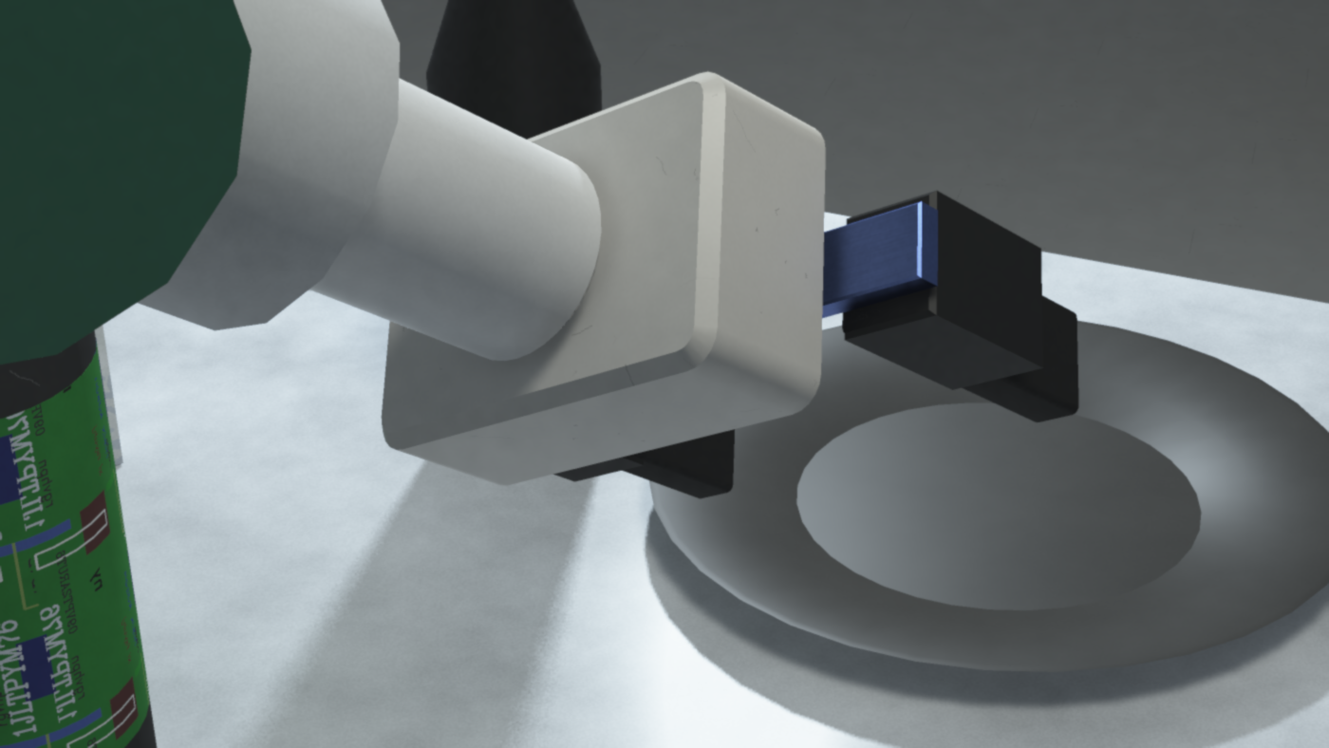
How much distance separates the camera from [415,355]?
1.533 feet

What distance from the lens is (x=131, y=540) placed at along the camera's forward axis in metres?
0.797

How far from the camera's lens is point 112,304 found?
1.122 ft

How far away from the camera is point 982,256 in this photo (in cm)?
44.8

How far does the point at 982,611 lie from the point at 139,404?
13.31 inches

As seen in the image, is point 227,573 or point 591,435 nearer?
point 591,435

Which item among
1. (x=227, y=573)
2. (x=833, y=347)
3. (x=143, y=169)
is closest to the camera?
(x=143, y=169)

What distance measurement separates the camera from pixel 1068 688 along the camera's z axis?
0.711m

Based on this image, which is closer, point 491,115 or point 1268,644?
point 1268,644

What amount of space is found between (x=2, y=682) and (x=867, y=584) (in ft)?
0.933

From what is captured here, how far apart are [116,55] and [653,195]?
130 millimetres

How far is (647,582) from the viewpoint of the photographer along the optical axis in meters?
0.768

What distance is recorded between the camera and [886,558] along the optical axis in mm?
771

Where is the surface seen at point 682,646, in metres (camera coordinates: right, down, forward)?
(0.006, 0.086, 0.735)

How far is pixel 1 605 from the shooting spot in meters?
0.583

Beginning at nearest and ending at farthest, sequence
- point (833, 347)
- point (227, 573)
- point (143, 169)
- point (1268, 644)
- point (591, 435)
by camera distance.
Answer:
point (143, 169) < point (591, 435) < point (1268, 644) < point (227, 573) < point (833, 347)

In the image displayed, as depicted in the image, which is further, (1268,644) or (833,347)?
(833,347)

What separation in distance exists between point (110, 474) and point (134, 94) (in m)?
0.292

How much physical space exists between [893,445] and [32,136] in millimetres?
541

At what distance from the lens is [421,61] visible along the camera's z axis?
129.33 inches

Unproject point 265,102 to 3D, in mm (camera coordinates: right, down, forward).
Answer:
(-63, -43, 366)

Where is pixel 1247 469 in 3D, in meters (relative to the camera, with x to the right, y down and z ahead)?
(0.201, 0.033, 0.805)

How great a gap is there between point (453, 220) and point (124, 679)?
0.862 feet
